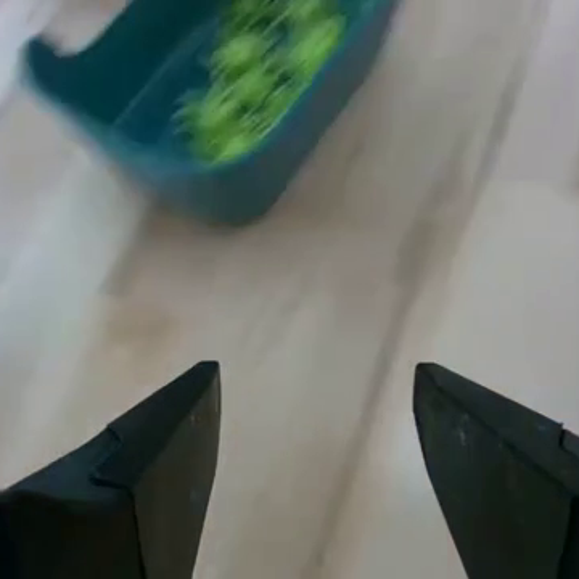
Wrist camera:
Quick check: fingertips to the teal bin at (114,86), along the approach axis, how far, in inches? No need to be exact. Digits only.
6
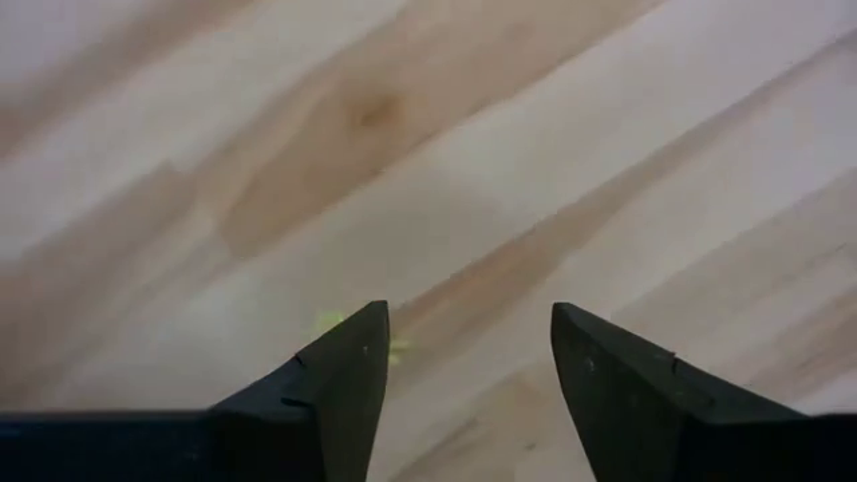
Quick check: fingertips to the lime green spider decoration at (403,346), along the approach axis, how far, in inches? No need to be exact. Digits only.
2
